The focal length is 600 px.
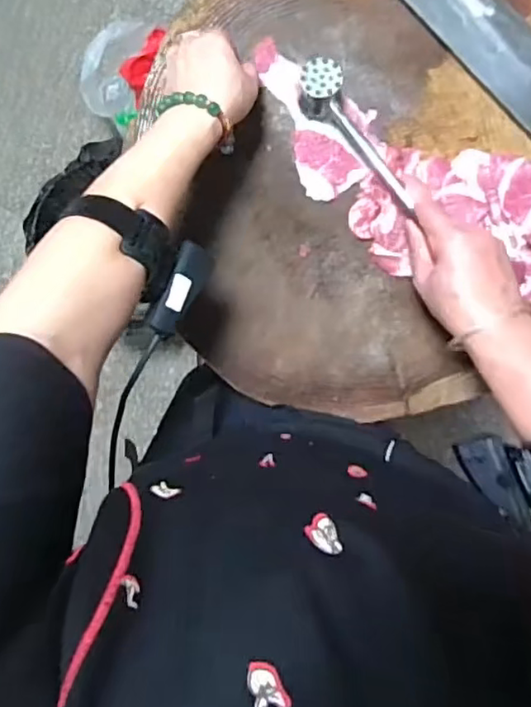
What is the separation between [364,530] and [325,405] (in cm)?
28.6

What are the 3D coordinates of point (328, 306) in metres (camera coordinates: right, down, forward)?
(0.057, -0.048, 0.577)

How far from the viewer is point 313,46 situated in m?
0.540

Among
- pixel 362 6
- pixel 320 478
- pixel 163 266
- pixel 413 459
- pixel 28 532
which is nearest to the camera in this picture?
pixel 28 532

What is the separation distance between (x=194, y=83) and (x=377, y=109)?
0.202m

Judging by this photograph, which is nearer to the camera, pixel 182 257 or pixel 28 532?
pixel 28 532

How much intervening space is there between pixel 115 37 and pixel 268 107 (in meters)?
0.697

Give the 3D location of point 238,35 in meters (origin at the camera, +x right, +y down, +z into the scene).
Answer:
(-0.025, -0.309, 0.536)

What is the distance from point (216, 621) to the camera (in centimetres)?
23.4

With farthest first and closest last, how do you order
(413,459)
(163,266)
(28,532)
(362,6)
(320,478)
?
(362,6)
(413,459)
(163,266)
(320,478)
(28,532)

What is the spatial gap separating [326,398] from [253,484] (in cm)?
26.0

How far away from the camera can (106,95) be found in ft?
3.670

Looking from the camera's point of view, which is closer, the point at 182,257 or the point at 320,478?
the point at 320,478

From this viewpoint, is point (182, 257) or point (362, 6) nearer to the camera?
point (182, 257)

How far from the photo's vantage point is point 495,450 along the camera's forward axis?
1.533 ft

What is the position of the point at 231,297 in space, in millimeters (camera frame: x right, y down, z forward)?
(-34, -57, 580)

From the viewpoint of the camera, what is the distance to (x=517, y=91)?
54.2cm

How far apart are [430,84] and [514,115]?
0.078 m

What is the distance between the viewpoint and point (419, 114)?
55.4cm

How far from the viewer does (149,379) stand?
1.359 meters

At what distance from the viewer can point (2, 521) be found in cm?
29.2

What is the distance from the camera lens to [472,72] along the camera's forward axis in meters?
0.543

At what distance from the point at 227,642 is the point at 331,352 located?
1.224 feet
